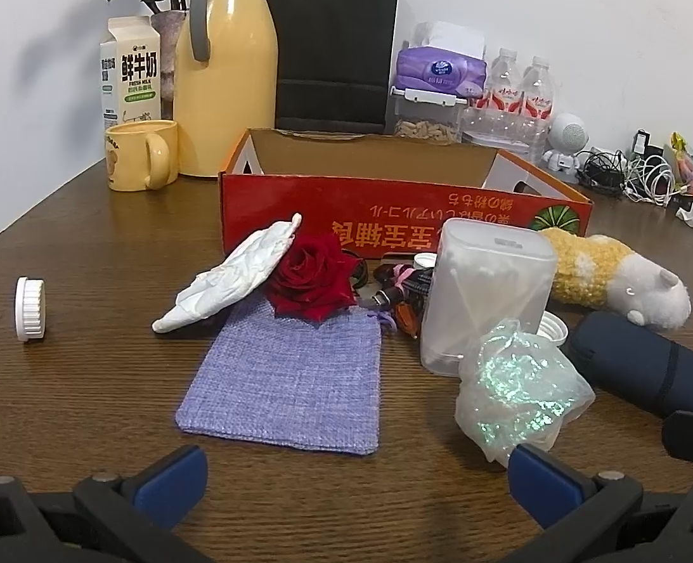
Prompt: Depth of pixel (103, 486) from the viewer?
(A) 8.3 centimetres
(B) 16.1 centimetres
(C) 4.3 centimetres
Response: A

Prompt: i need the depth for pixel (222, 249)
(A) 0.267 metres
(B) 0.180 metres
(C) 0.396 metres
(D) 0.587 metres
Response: C

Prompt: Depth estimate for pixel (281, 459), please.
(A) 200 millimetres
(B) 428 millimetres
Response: A

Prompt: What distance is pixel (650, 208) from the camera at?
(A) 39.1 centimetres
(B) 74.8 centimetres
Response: B

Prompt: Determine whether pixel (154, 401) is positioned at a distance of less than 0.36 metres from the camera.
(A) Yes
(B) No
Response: A

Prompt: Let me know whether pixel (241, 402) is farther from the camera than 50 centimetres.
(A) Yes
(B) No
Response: B

